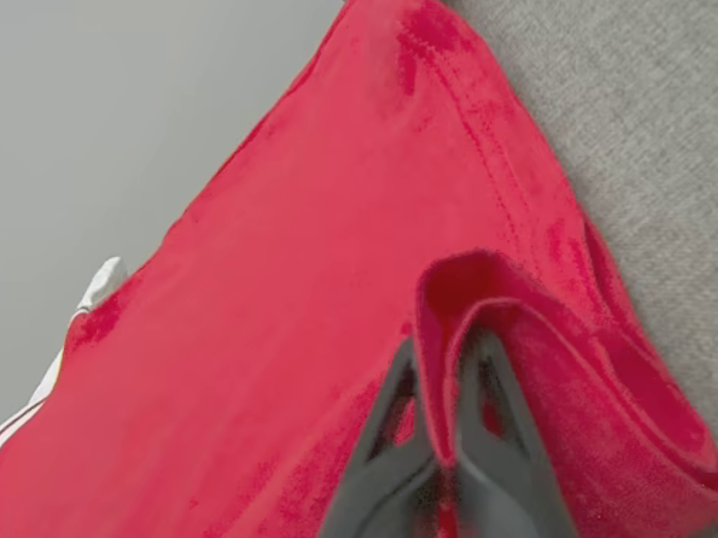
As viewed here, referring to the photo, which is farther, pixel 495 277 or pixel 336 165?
pixel 336 165

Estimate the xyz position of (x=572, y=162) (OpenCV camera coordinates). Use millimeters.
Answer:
(45, -23, 144)

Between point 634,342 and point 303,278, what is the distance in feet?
0.369

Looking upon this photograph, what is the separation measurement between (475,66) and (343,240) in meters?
0.058

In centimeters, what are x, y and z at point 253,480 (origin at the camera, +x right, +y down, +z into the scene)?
(-2.5, 5.1, 17.7)

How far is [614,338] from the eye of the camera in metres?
0.104

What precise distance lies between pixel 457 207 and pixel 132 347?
196 mm

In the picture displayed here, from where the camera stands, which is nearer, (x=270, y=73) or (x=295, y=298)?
(x=295, y=298)

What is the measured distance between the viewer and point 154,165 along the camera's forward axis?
0.717 m

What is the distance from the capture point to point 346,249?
0.189 meters

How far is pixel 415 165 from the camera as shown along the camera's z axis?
178 millimetres

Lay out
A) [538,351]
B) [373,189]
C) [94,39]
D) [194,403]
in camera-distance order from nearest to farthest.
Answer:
1. [538,351]
2. [373,189]
3. [194,403]
4. [94,39]

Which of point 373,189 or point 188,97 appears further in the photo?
point 188,97

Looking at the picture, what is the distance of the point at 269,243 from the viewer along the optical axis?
23.3cm

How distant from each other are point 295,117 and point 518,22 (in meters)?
0.111

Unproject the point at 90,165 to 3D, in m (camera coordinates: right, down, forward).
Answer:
(-0.259, -0.102, 0.710)

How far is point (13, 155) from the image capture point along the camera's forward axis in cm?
69.6

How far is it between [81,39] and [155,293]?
1.341 feet

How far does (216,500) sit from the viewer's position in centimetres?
18.5

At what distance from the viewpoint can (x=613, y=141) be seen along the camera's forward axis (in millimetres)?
137

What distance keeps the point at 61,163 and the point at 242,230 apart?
1.690 ft

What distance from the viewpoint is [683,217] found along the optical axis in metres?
0.117

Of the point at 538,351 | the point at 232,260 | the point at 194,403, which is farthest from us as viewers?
the point at 232,260
